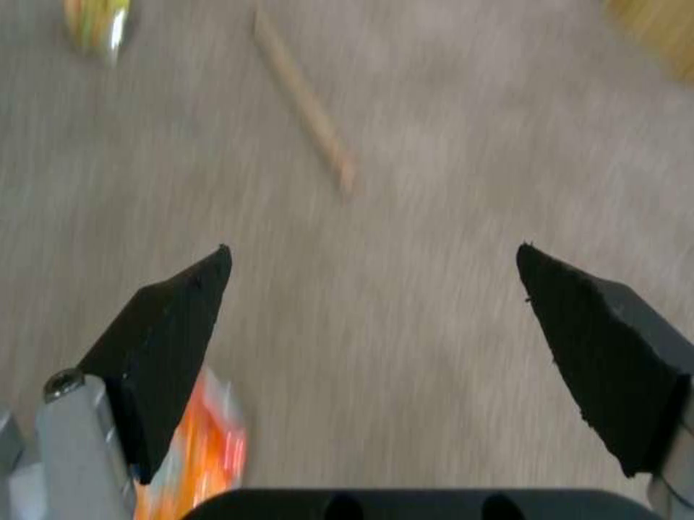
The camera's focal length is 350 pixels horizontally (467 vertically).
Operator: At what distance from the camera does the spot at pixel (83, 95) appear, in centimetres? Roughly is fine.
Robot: Roughly 35 cm from the viewpoint.
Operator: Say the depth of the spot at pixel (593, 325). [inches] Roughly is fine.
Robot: 4 in or so.
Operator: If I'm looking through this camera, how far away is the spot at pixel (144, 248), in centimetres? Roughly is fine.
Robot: Roughly 30 cm.
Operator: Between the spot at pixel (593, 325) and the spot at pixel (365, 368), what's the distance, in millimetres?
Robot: That's roughly 218 mm.
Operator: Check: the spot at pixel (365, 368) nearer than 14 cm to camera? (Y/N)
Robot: N
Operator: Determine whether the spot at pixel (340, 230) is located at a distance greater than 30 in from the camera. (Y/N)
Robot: N
